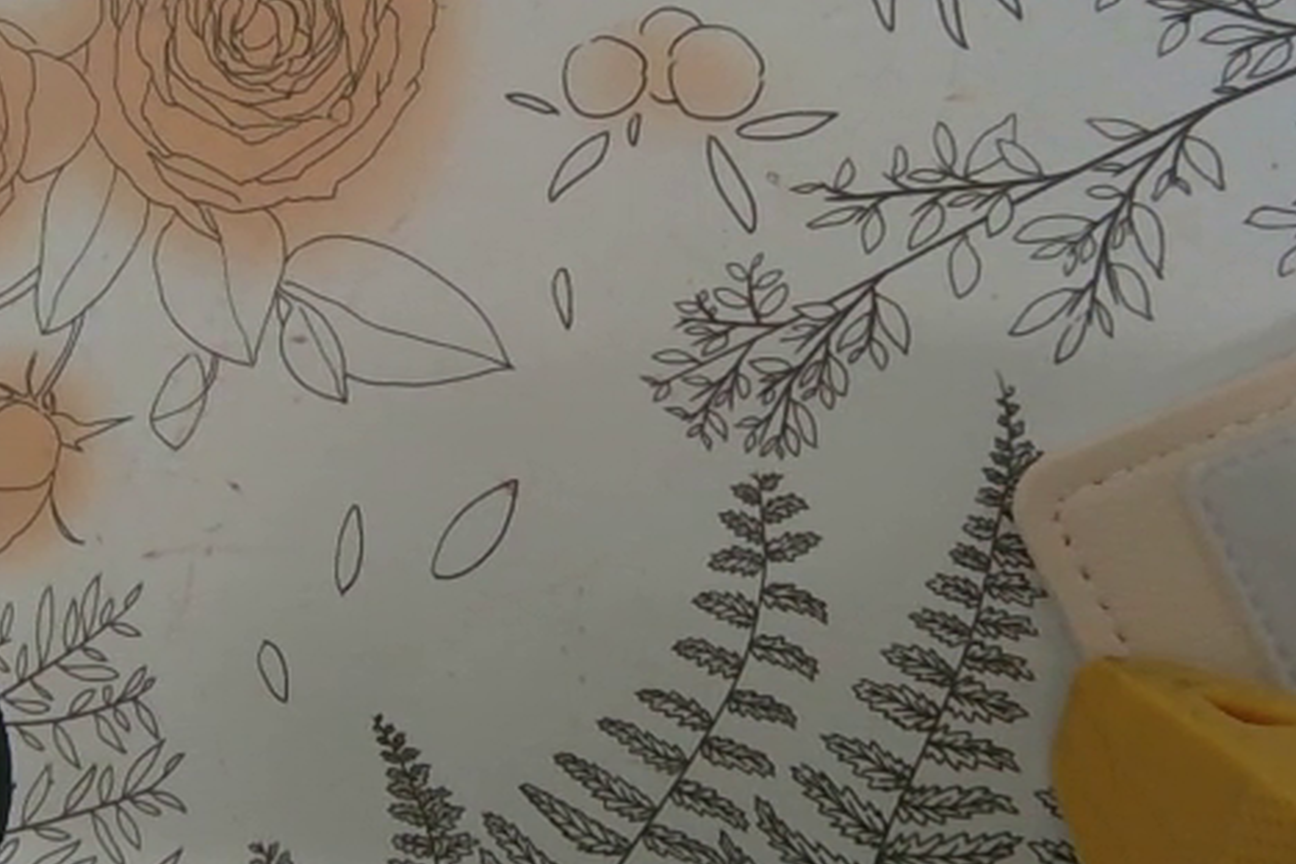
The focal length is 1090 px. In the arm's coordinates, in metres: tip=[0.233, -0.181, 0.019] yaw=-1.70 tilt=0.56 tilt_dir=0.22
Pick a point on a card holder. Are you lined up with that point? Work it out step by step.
Card holder: pixel (1219, 535)
Going straight down, the gripper lands at: (554, 681)
Gap right in the image ≈ 0.059 m
Gap up in the image ≈ 0.015 m
Image right, in the arm's axes = (cos(yaw), sin(yaw)) = (cos(-1.70), sin(-1.70)) = (-0.129, -0.992)
Image up, in the arm's axes = (-sin(yaw), cos(yaw)) = (0.992, -0.129)
Move = gap right · image right + gap up · image up = 0.059 · (-0.129, -0.992) + 0.015 · (0.992, -0.129) = (0.007, -0.060) m
Goal = tip + move = (0.233, -0.181) + (0.007, -0.060) = (0.240, -0.241) m
Length of the move = √(0.007² + (-0.060)²) = 0.060 m
Lined up (within 0.02 m)? 0.060 ≥ 0.02, so no
